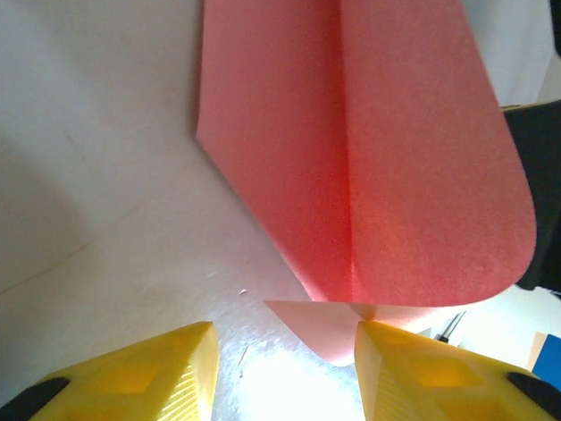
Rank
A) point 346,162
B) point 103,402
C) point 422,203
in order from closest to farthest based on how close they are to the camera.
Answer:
1. point 103,402
2. point 422,203
3. point 346,162

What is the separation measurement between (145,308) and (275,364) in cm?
7.7

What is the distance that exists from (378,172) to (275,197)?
0.112ft

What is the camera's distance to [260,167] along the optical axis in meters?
0.098

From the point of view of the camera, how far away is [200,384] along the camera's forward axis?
0.078 m

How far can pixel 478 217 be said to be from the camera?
9.3cm

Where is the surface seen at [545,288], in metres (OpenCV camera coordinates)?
(0.086, 0.025, 0.113)

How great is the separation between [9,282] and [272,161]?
0.066 meters

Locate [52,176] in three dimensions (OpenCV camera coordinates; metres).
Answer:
(-0.040, -0.006, 0.060)

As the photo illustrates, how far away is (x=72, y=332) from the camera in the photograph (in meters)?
0.072

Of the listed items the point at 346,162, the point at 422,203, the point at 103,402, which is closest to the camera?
the point at 103,402

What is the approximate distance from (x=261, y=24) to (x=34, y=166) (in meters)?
0.058

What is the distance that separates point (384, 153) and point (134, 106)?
74 millimetres

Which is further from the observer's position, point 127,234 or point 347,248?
point 347,248

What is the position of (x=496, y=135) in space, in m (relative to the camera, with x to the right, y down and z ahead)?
(0.052, -0.018, 0.084)

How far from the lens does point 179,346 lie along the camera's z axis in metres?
0.076

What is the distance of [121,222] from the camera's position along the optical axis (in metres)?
0.073

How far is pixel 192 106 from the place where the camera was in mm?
77

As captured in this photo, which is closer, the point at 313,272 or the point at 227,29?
the point at 227,29

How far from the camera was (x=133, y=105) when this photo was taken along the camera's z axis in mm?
67

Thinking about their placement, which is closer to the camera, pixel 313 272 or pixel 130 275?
pixel 130 275

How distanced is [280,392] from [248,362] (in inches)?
1.56

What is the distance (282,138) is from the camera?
0.333 feet
